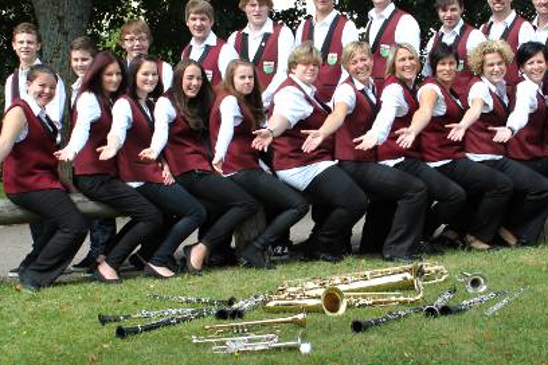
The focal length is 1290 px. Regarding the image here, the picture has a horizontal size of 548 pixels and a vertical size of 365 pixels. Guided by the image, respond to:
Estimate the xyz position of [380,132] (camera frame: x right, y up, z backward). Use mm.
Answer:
(788, 372, -9463)

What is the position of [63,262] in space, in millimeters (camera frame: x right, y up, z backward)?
(-1475, -561, -9108)

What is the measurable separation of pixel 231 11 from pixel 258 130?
6100 mm

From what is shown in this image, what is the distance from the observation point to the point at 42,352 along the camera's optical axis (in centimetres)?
704

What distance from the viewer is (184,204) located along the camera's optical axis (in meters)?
9.39

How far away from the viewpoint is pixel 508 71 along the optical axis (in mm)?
10658

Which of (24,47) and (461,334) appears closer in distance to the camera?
(461,334)

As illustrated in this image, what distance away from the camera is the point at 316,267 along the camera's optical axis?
9.39 meters

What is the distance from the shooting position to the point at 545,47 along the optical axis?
1029cm

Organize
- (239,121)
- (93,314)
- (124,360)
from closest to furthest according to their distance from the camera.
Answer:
(124,360)
(93,314)
(239,121)

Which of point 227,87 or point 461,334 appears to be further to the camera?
point 227,87

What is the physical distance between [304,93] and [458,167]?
54.3 inches

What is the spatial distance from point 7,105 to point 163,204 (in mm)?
1612

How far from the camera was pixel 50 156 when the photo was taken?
909 centimetres

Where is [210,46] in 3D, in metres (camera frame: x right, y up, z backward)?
(-0.53, 1.14, -10.78)

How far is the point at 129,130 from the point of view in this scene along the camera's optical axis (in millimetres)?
9364

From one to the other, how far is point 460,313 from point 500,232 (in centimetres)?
300

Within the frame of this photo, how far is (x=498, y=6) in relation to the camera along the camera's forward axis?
431 inches

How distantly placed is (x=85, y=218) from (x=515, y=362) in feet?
13.1

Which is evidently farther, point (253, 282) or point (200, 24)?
point (200, 24)

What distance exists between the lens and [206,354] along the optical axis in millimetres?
6645

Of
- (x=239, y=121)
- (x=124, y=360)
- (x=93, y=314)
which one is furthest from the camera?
(x=239, y=121)

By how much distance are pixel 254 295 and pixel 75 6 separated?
6765 mm
